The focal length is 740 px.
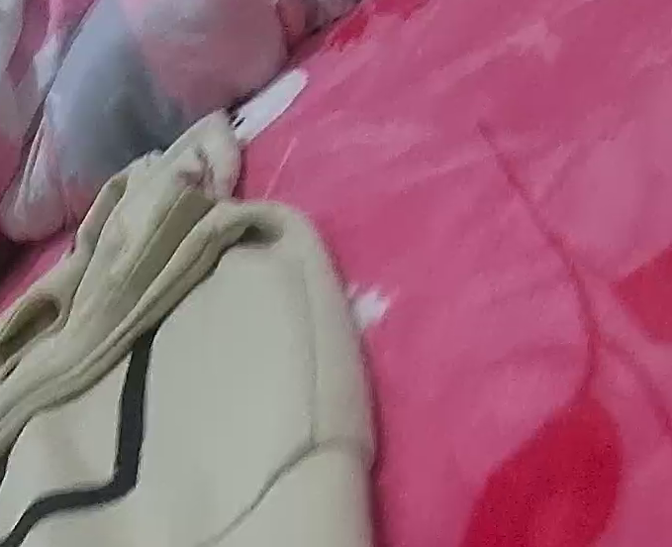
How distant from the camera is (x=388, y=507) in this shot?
176mm

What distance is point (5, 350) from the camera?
47.2cm

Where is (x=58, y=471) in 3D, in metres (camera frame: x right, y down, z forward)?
(-0.119, 0.081, 0.293)

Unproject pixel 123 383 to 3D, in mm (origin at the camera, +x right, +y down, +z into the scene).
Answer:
(-95, 48, 321)

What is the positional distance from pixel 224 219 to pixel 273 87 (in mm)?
255

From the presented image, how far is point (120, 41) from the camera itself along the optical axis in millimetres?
548

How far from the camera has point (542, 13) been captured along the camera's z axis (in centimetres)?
37.6

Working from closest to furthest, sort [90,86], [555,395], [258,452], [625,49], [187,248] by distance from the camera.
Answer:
[555,395], [258,452], [625,49], [187,248], [90,86]

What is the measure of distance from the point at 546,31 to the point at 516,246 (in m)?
0.181

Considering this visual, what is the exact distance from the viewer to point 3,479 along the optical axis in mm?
331

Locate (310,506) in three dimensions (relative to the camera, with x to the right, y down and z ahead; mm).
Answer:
(-6, 56, 174)

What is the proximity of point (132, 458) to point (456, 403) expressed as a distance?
139 mm

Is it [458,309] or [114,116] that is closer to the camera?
[458,309]

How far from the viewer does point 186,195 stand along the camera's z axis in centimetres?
35.7

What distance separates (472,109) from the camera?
0.326 m

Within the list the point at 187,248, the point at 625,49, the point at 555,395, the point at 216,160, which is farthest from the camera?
the point at 216,160

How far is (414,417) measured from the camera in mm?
194

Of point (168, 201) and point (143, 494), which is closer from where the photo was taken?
point (143, 494)

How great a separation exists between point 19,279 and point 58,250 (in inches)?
2.70

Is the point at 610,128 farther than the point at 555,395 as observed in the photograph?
Yes

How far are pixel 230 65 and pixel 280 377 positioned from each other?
1.275 ft

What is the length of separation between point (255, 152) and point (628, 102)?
275 millimetres

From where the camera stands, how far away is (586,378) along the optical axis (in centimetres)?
16.5
